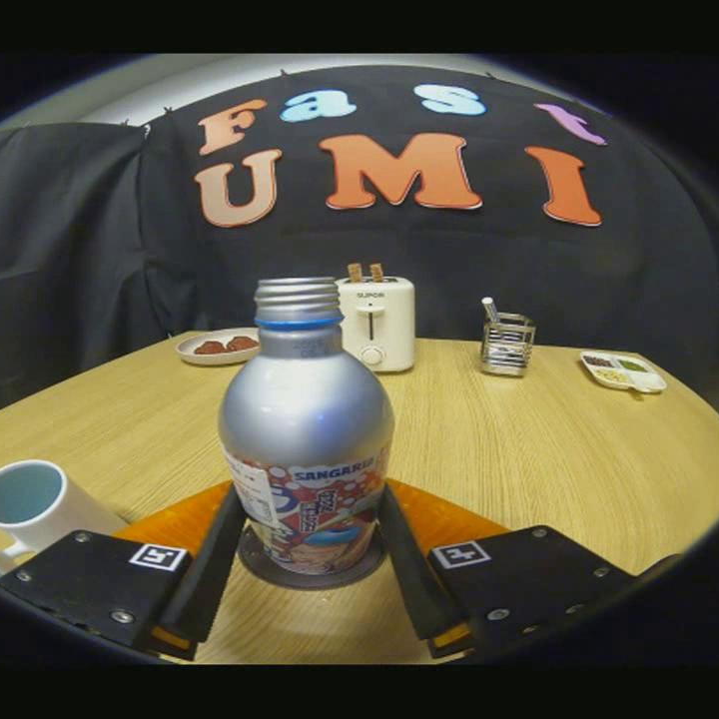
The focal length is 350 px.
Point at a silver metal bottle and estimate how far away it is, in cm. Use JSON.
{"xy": [305, 419], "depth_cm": 8.0}
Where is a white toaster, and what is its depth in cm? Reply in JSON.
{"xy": [376, 322], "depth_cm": 42.1}
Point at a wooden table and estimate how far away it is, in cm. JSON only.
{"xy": [552, 449], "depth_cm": 22.1}
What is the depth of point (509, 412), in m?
0.301
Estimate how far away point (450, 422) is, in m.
0.296
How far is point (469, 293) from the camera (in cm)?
64.0
